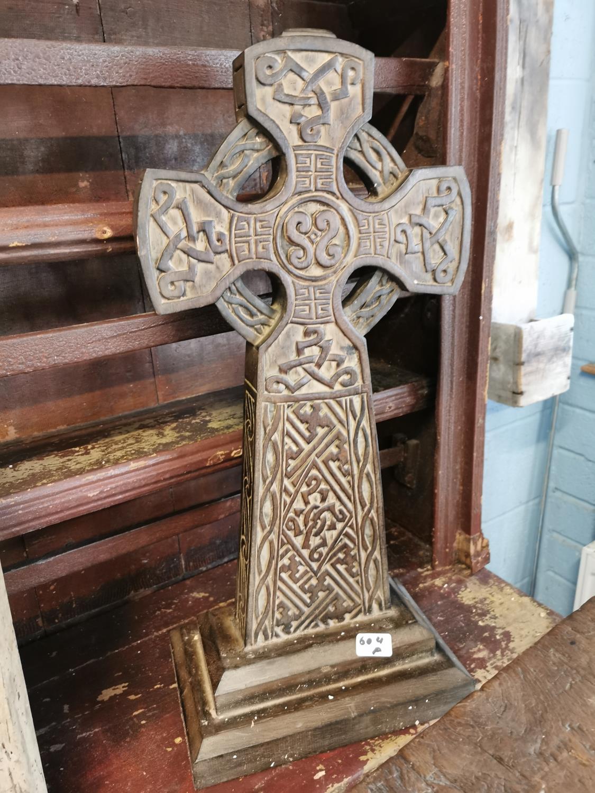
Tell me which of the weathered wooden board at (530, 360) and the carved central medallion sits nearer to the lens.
The carved central medallion
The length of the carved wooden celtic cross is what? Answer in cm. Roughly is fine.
Around 71 centimetres
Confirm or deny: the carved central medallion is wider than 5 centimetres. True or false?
True
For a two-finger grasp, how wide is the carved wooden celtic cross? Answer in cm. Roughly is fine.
Around 29 centimetres
